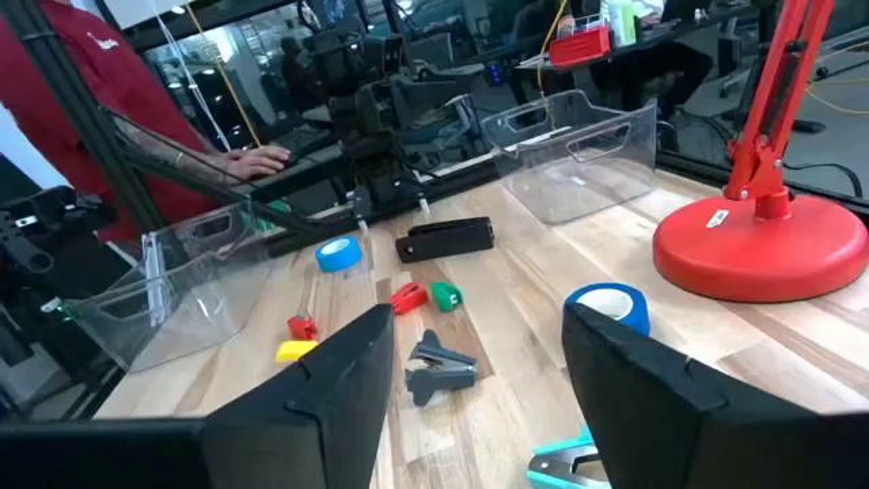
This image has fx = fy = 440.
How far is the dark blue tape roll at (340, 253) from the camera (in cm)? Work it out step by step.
True span ≈ 6.0 cm
Edges: (318, 261), (360, 247)
Span in the image = sqrt((360 - 318)^2 + (261 - 247)^2) = 44 px
Distance from the camera = focal length * true span / span in the image = 440 * 6.0 / 44 = 60.0 cm
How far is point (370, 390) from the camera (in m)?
0.082
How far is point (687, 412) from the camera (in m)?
0.061
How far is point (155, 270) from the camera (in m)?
0.668
